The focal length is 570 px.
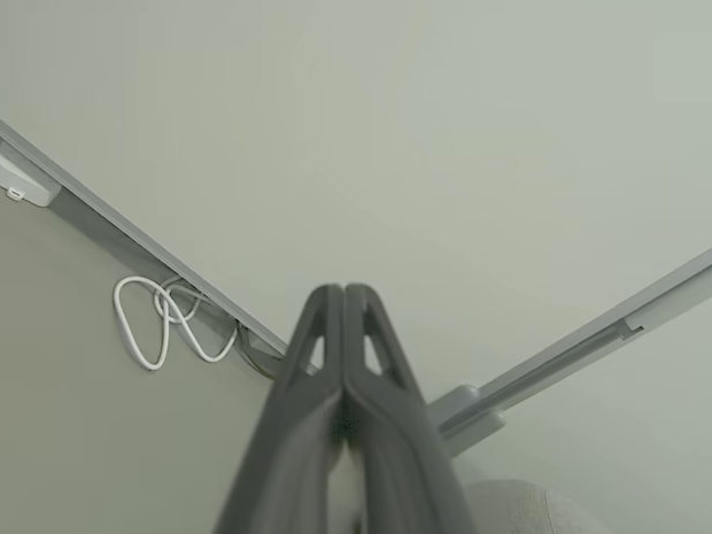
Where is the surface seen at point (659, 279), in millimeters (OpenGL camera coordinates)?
(444, -18, -805)

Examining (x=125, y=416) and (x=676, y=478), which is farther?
(x=676, y=478)

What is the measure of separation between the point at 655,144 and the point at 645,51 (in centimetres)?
11.9

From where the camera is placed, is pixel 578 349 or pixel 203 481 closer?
pixel 203 481

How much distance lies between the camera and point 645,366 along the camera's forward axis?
889 millimetres

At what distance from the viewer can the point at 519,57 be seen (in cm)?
64.9

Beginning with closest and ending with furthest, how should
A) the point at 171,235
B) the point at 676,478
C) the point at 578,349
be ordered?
the point at 171,235
the point at 578,349
the point at 676,478

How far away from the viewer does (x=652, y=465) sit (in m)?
1.01

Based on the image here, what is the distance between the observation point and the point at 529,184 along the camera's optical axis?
0.73 metres

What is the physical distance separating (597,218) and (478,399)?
0.36m

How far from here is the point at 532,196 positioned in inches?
29.23

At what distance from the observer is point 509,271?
0.81 metres

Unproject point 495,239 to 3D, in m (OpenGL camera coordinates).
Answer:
(0.197, 0.039, -0.779)

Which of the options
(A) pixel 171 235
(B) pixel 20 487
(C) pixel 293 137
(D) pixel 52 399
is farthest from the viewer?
(A) pixel 171 235

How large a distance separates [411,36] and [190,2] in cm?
25.5

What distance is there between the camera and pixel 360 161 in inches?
28.53

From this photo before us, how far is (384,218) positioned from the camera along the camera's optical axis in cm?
76.8

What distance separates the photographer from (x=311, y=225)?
77.7 centimetres

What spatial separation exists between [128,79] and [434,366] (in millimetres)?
608

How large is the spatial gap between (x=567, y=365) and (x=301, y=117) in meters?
0.57

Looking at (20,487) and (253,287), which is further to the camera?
(253,287)

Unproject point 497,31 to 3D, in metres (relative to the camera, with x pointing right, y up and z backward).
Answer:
(0.164, 0.270, -0.635)

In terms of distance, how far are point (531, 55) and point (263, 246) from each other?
427 mm
